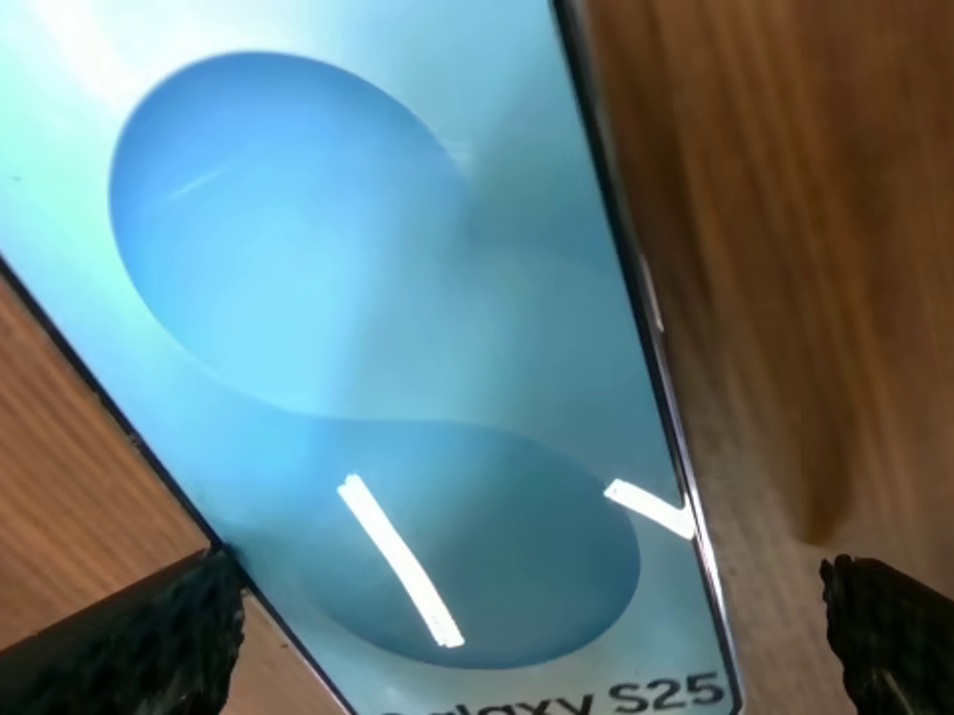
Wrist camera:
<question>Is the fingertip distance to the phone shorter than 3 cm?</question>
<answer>no</answer>
